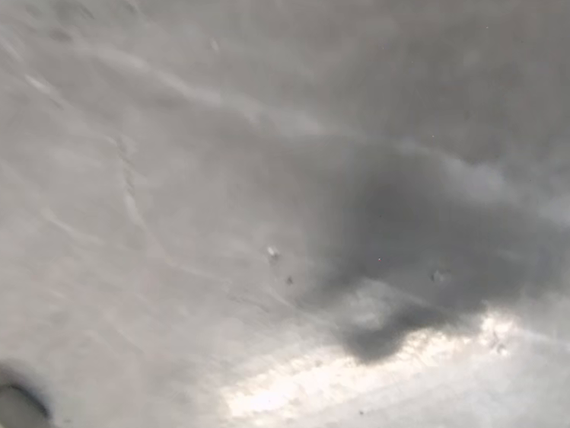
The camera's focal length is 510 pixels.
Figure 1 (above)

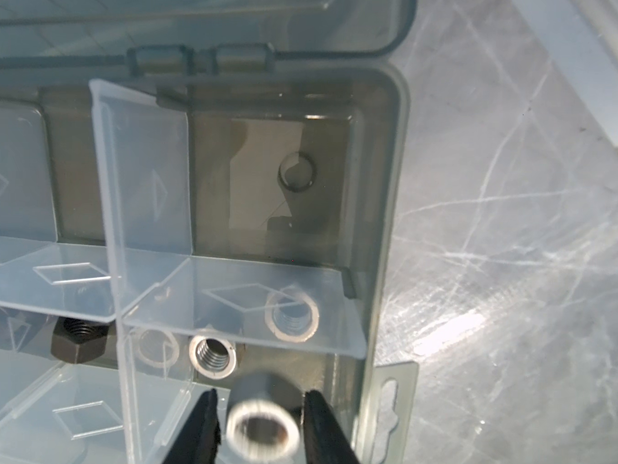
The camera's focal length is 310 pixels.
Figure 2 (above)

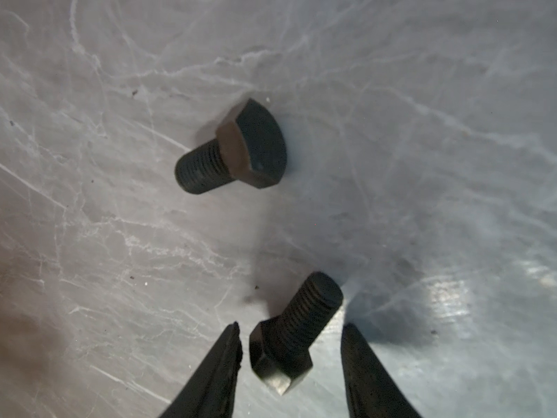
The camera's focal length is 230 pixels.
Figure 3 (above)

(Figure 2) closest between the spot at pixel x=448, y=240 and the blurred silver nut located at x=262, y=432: The blurred silver nut located at x=262, y=432
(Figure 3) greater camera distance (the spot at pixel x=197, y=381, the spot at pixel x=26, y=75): The spot at pixel x=26, y=75
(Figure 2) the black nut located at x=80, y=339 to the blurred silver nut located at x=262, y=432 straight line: 10.0 centimeters
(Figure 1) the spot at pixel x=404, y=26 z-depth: 10.1 centimeters
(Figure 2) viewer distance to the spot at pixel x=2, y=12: 11.6 centimeters
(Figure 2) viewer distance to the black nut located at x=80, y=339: 12.8 centimeters
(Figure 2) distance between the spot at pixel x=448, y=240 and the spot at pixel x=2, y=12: 21.4 centimeters
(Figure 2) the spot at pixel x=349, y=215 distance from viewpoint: 13.1 centimeters
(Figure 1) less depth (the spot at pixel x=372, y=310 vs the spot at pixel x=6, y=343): The spot at pixel x=372, y=310
